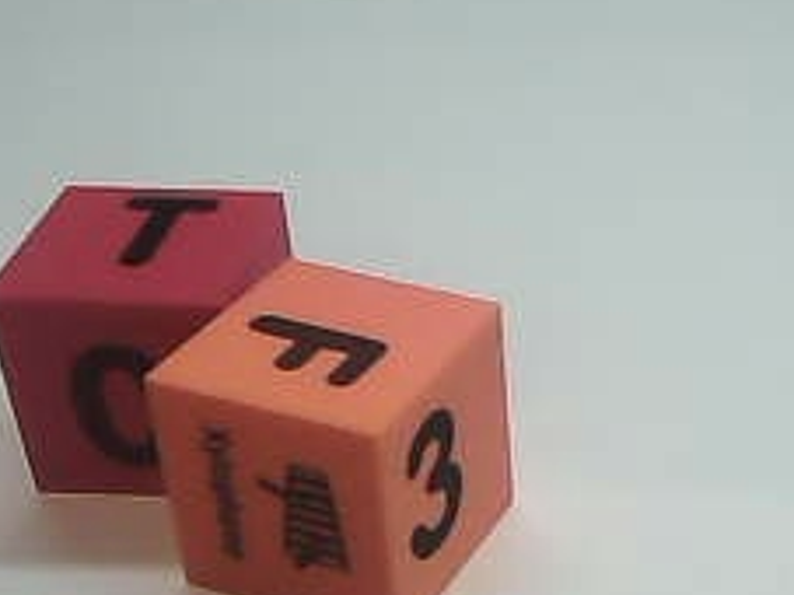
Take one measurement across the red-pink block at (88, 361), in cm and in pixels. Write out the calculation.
Real span ~ 6.9 cm
Edge pixels: (32, 464), (183, 191)
Span in pixels = sqrt((183 - 32)**2 + (464 - 191)**2) = 312 px
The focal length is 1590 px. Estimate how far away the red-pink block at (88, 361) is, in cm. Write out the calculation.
Distance = focal length * real span / span in pixels = 1590 * 6.9 / 312 = 35.2 cm
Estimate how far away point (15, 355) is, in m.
0.334
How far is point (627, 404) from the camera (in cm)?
37.7
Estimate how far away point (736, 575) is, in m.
0.326
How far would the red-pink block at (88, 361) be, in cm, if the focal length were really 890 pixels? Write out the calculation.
Distance = focal length * real span / span in pixels = 890 * 6.9 / 312 = 19.7 cm
